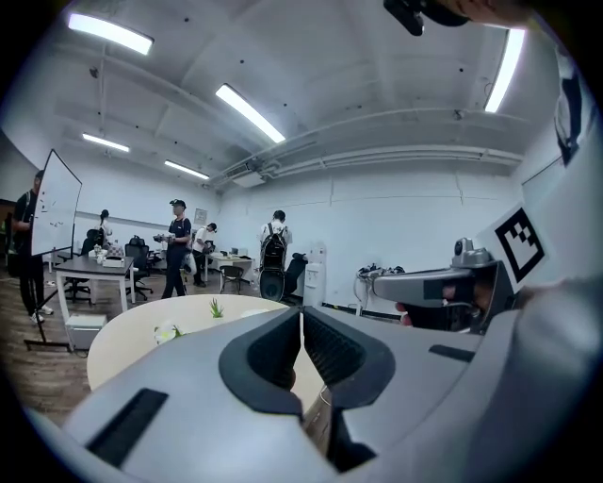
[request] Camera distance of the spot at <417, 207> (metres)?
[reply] 2.027 metres
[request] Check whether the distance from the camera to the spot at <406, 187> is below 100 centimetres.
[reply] no
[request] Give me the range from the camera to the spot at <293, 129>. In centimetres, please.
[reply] 241.6 centimetres
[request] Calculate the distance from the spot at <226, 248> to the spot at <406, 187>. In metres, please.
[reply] 5.074 metres
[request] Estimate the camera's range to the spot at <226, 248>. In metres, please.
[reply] 4.390 metres
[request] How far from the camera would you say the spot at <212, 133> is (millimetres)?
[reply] 2359 millimetres
